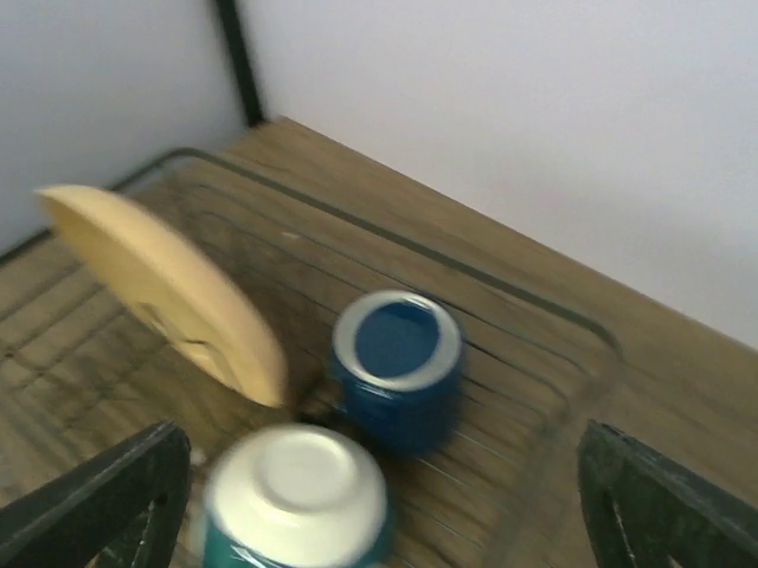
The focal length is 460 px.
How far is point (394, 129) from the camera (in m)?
0.539
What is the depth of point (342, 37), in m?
0.510
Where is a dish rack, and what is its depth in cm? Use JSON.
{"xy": [88, 375], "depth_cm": 40.0}
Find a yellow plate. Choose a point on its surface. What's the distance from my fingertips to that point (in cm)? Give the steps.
Where the fingertips would meet: at (384, 450), depth ≈ 9.5 cm
Yellow plate: at (169, 284), depth ≈ 23.0 cm
Ahead = object depth - fingertip depth = 23.0 - 9.5 = 13.5 cm
Right of the fingertips ≈ -10.5 cm
Down from the fingertips ≈ -3.4 cm
Straight-line distance = √(ahead² + right² + down²) = √(13.5² + (-10.5)² + (-3.4)²) = 17.4 cm
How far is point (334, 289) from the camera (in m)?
0.455
